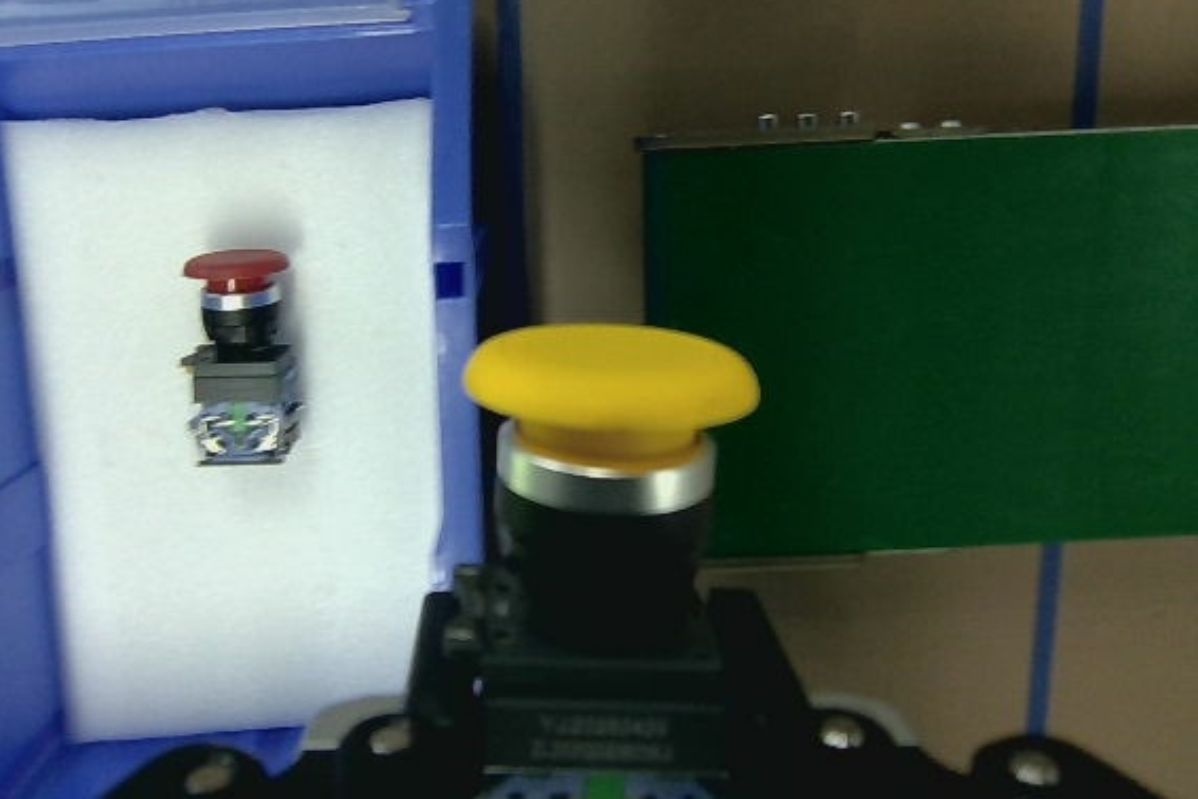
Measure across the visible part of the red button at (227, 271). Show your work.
Real size ≈ 3.4 cm
Opposite edges: (184, 271), (279, 271)
Size in the image = 279 - 184 = 95 px
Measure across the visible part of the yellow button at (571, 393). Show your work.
Real size ≈ 4.4 cm
Opposite edges: (470, 393), (759, 393)
Size in the image = 759 - 470 = 289 px
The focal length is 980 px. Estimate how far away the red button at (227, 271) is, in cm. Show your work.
Distance from the camera = focal length * real size / size in the image = 980 * 3.4 / 95 = 35.1 cm
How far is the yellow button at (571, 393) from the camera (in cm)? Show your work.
Distance from the camera = focal length * real size / size in the image = 980 * 4.4 / 289 = 14.9 cm
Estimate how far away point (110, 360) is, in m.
0.39
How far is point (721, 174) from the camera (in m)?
0.34
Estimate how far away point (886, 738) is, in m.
0.11
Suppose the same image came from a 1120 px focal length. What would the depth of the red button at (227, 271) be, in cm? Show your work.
Distance from the camera = focal length * real size / size in the image = 1120 * 3.4 / 95 = 40.1 cm
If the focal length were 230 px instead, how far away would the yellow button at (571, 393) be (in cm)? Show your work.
Distance from the camera = focal length * real size / size in the image = 230 * 4.4 / 289 = 3.5 cm
